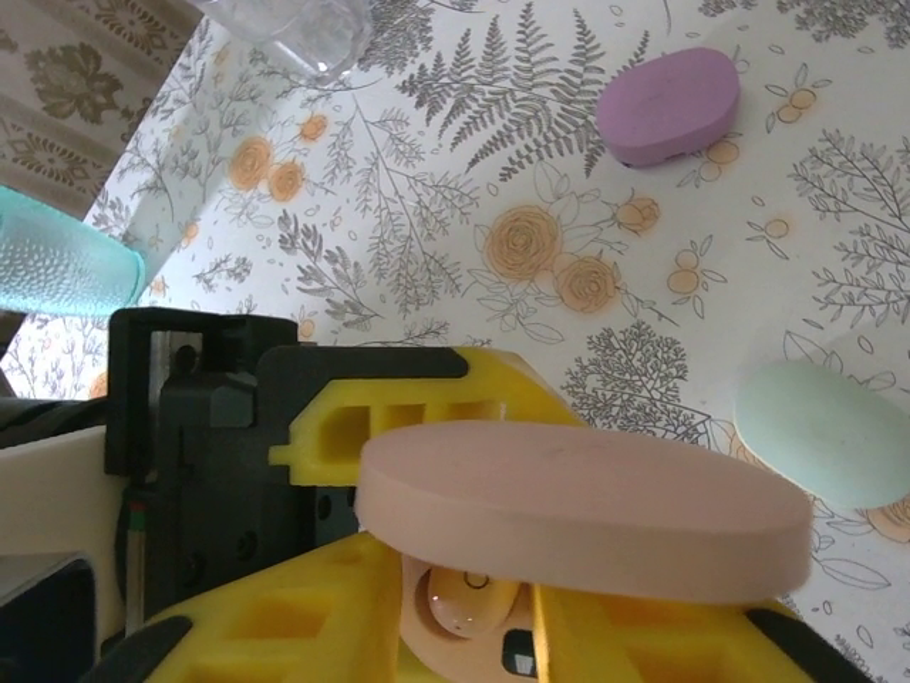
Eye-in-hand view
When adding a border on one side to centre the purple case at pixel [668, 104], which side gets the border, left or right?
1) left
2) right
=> 2
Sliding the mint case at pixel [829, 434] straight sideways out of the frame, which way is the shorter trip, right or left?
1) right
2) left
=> 1
